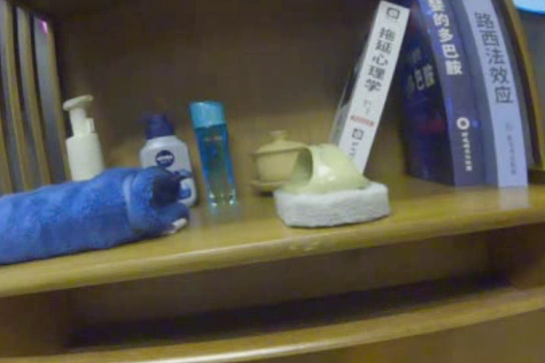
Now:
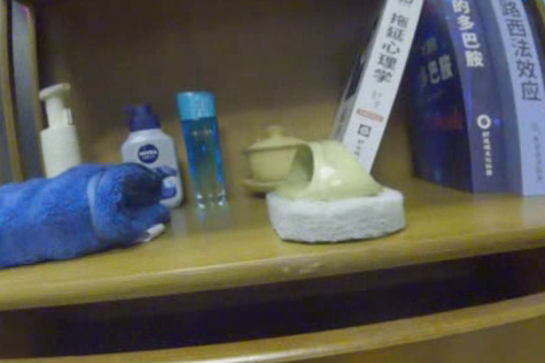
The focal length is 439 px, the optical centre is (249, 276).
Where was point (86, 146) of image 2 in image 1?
[107, 153]
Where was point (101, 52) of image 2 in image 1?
[116, 66]
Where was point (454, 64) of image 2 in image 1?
[436, 73]
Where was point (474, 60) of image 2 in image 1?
[453, 69]
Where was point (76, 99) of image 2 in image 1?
[97, 110]
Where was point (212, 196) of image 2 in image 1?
[223, 195]
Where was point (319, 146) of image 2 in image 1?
[317, 149]
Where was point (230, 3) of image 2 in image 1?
[234, 19]
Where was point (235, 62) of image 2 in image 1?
[240, 73]
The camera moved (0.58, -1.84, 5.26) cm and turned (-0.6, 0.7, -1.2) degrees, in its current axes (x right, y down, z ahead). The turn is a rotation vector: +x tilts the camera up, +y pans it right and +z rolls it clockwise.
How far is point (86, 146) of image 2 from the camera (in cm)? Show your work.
Same point in image 1: (107, 153)
Lens distortion: too large to triangulate
Depth by eye ≈ 52.9 cm
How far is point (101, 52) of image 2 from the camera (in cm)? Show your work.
Same point in image 1: (116, 66)
Lens distortion: too large to triangulate
Depth by eye ≈ 48.7 cm
